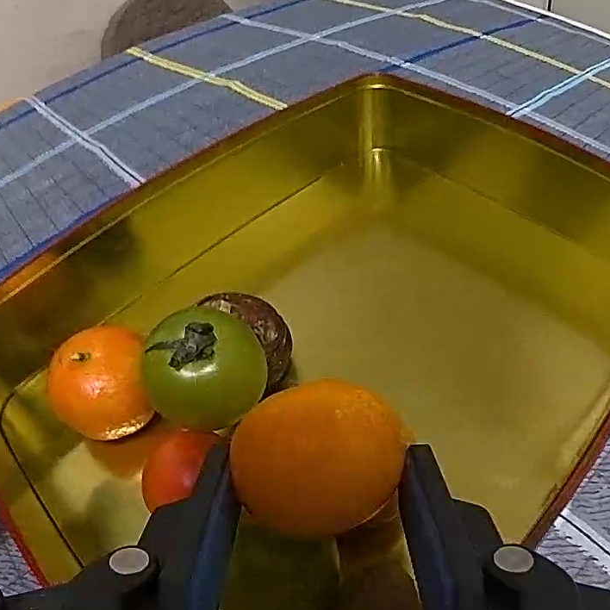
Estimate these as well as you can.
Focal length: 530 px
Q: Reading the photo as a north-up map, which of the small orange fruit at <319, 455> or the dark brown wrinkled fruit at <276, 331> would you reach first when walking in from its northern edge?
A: The dark brown wrinkled fruit.
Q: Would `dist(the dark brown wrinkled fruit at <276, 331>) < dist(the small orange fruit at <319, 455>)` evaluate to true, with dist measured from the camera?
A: No.
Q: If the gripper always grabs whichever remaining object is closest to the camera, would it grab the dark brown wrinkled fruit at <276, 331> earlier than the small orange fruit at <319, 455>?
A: No.
